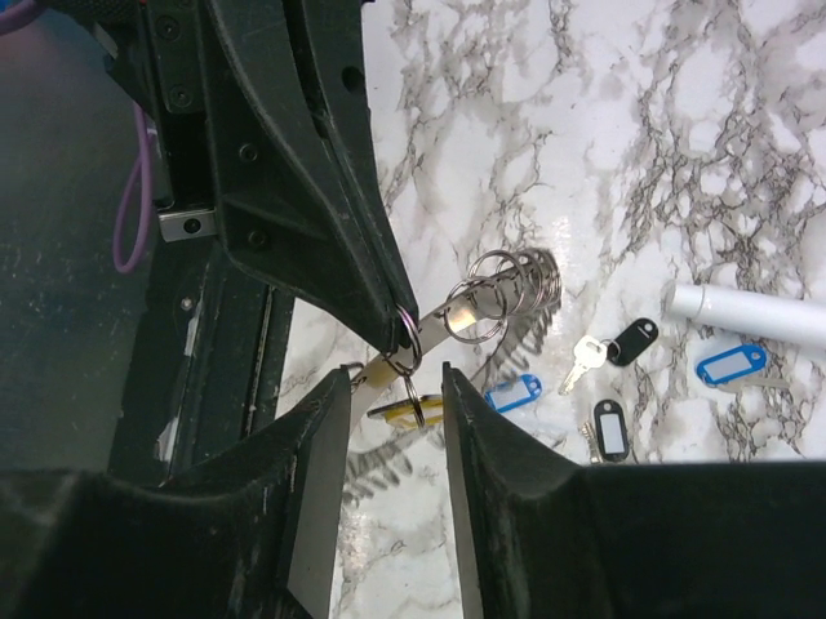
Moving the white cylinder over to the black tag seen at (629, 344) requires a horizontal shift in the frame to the left.
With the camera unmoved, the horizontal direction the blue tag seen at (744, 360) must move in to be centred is left.
